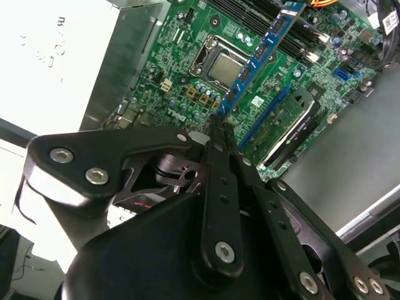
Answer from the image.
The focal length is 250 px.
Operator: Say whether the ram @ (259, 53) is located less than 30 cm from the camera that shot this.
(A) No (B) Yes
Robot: B
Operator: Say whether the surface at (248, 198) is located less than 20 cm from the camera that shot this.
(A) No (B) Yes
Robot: B
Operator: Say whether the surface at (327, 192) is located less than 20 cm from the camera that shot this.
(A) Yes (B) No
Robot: B
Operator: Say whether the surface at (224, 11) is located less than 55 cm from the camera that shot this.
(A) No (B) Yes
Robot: B
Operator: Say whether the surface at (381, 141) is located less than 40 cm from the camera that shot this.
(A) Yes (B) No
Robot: A
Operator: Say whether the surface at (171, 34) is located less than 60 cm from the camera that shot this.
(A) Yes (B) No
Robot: A
